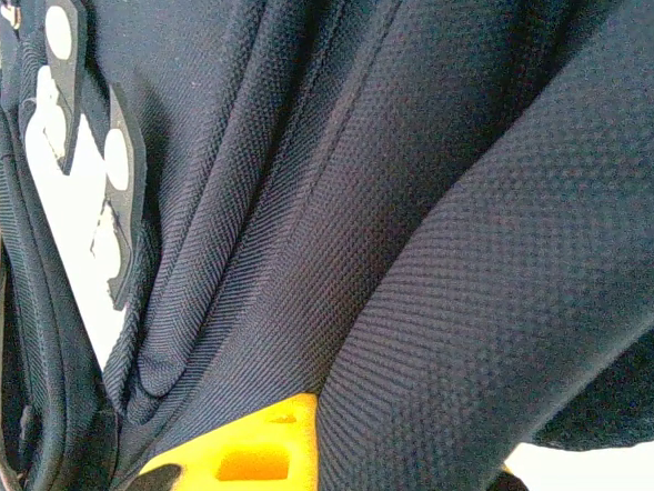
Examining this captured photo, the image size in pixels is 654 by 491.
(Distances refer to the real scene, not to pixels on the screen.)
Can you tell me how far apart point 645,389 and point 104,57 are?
6.24 inches

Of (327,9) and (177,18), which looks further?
(177,18)

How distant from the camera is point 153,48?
11.5 cm

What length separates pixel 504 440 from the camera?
0.06 metres

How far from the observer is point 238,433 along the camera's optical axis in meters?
0.07

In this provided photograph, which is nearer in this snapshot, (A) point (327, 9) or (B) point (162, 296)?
(A) point (327, 9)

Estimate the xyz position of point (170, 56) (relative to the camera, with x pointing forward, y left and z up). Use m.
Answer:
(0.109, 0.039, 0.047)

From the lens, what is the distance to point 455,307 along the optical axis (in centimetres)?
5.6

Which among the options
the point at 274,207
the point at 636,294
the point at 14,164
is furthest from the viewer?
the point at 14,164

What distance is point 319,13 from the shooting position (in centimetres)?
8.0

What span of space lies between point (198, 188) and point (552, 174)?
7.3cm

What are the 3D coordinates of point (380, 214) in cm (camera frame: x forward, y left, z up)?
(7.4, -0.9, 0.5)

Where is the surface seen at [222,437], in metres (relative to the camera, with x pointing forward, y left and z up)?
(0.072, 0.017, -0.032)

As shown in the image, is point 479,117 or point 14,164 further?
point 14,164

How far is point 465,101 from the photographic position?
68 mm

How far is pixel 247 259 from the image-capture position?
9.9 centimetres

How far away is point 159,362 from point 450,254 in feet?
0.31

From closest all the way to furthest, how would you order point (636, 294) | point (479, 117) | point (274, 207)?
point (636, 294)
point (479, 117)
point (274, 207)

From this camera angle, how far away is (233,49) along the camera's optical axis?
86 millimetres

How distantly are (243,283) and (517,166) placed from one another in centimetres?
6.6

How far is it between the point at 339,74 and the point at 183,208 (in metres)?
0.05

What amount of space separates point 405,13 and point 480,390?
0.176 ft

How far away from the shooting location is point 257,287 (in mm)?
97
